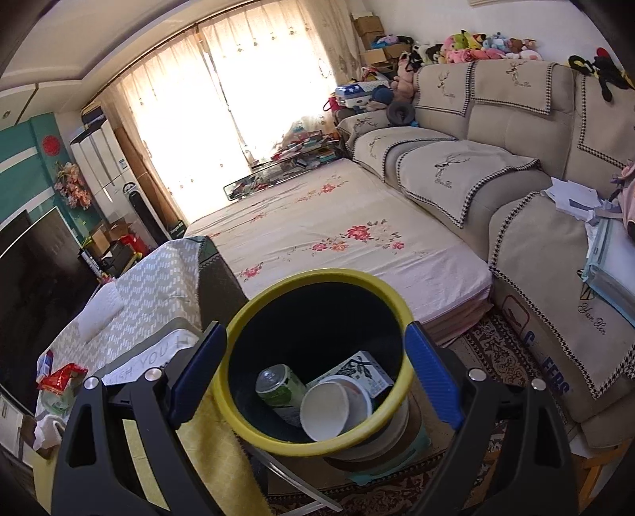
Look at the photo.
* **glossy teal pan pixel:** glossy teal pan not found
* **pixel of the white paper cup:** (324, 413)
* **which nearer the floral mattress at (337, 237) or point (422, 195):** point (422, 195)
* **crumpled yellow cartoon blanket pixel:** not in view
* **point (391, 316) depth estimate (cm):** 26.1
